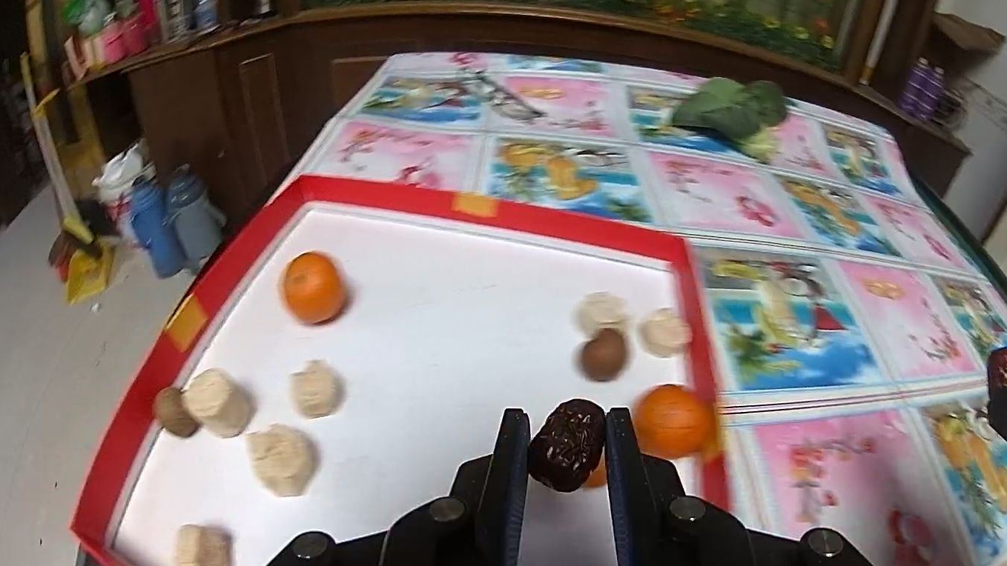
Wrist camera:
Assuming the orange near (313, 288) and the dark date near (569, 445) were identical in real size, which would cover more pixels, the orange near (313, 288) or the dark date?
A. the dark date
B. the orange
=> A
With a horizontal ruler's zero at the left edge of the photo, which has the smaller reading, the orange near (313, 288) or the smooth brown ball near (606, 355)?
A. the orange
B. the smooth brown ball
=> A
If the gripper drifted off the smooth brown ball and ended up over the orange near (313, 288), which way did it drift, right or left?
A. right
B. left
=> B
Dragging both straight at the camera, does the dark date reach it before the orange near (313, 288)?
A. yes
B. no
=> A
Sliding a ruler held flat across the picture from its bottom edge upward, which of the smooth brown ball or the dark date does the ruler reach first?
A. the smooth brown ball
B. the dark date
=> B
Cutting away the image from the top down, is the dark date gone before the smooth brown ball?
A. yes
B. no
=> B
